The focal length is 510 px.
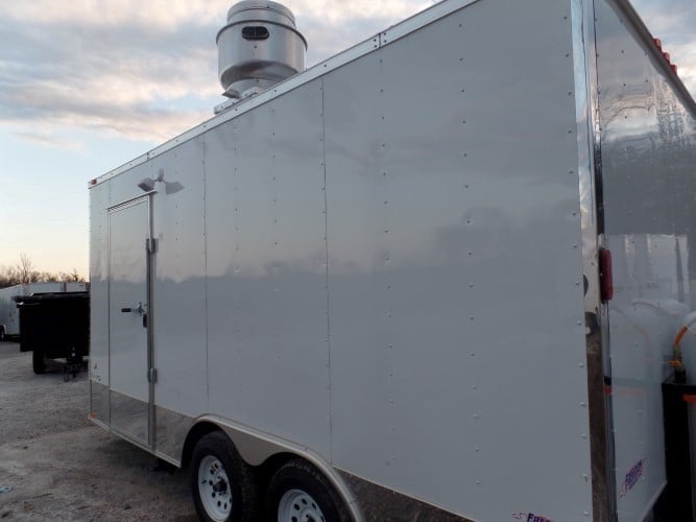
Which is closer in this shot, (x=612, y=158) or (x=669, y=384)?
(x=612, y=158)

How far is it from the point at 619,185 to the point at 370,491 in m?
1.76

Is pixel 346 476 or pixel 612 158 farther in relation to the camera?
pixel 346 476

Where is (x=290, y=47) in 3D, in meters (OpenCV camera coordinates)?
(-0.55, -2.04, 4.89)

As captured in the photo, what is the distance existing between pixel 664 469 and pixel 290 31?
453 cm

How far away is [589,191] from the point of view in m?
1.77

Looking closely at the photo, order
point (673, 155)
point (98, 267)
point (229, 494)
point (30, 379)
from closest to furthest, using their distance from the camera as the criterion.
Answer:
point (673, 155)
point (229, 494)
point (98, 267)
point (30, 379)

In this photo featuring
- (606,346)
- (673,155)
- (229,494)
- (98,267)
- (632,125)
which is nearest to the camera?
(606,346)

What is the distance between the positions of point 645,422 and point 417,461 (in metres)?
1.00

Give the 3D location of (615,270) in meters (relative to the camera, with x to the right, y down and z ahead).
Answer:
(1.02, 0.04, 1.96)

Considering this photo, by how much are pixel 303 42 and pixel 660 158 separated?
363 cm

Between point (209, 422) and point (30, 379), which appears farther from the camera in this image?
point (30, 379)

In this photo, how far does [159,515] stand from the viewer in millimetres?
4191

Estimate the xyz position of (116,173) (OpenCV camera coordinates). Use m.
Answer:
(-2.32, -0.87, 5.12)

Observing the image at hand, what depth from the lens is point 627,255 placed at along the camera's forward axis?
2.11 meters

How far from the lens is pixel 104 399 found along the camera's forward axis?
17.4 feet

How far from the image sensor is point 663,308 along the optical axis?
2580 mm

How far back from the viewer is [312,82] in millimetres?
2854

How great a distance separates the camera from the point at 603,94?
78.7 inches

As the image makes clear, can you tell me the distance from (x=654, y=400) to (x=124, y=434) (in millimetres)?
4471

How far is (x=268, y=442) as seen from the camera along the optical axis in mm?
3047

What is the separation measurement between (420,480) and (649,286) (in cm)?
139

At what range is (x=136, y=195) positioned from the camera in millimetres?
4734
